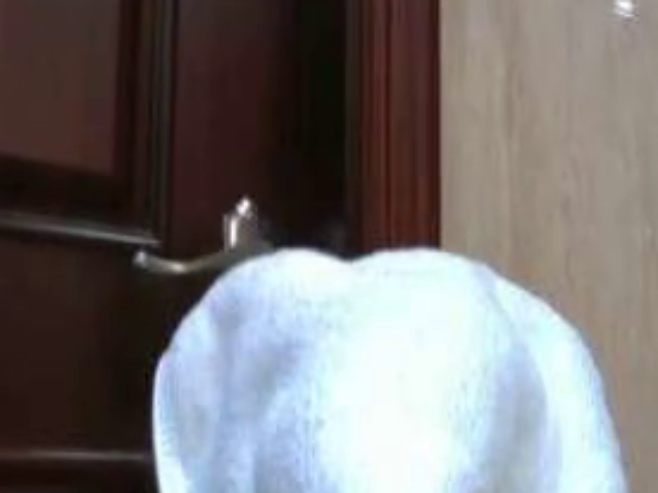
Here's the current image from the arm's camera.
From this vantage point, how far off is the surface at column 535, row 365? Measure in cm.
23.3 cm
What's the distance from my viewpoint to the surface at column 36, row 244? Measure in cm.
60.1 cm
So how far away from us is the surface at column 282, row 358 in this picture? Measure in cm.
23.4 cm
I want to know how far the surface at column 430, row 353 is from the camera. Measure in cm.
21.7 cm
What is the depth value of the surface at column 72, row 286? Measure in cm.
60.6 cm
Give an estimate of the distance between the surface at column 535, row 365 and the surface at column 430, row 353. Measure in cm.
3.8 cm
Give me the range from the camera to the surface at column 497, row 441. Measure in cm.
21.0 cm
